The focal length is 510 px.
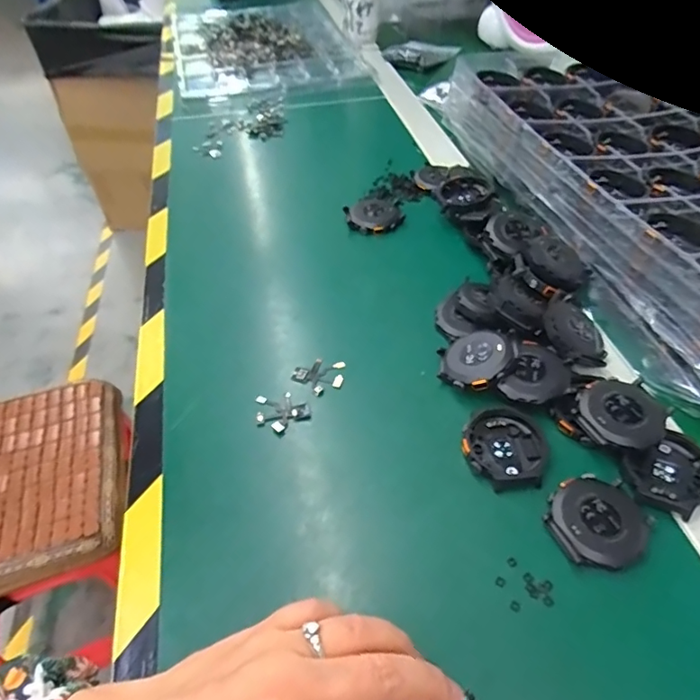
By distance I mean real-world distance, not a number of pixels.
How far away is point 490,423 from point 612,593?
11.1 cm

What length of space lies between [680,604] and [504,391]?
0.143 meters

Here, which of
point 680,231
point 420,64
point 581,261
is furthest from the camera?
point 420,64

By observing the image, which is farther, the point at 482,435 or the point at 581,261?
the point at 581,261

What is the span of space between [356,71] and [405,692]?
0.800 metres

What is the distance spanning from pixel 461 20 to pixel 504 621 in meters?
1.014

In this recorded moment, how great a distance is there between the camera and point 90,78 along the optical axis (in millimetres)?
1764

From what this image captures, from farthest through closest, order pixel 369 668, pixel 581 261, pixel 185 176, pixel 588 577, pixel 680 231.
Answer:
pixel 185 176 > pixel 581 261 > pixel 680 231 > pixel 588 577 > pixel 369 668

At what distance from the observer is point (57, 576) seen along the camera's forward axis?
0.602 metres

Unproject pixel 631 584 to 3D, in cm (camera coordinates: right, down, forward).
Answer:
(14.4, 12.0, 26.2)

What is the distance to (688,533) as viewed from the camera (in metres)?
0.280

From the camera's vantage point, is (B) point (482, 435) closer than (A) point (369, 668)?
No

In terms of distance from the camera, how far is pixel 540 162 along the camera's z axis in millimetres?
457

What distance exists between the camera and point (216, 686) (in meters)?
0.202

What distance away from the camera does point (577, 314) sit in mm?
367

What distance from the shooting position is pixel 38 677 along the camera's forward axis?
214 millimetres

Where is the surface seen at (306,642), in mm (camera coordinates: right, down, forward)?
(-18, 122, 213)

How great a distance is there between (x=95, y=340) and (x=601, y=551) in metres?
1.536

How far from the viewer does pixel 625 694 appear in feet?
0.764

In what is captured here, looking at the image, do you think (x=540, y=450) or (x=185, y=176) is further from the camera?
(x=185, y=176)

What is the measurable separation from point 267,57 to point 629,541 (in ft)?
2.711

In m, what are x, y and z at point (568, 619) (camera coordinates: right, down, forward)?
(0.108, 0.134, 0.254)

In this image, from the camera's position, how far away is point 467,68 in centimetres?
55.0
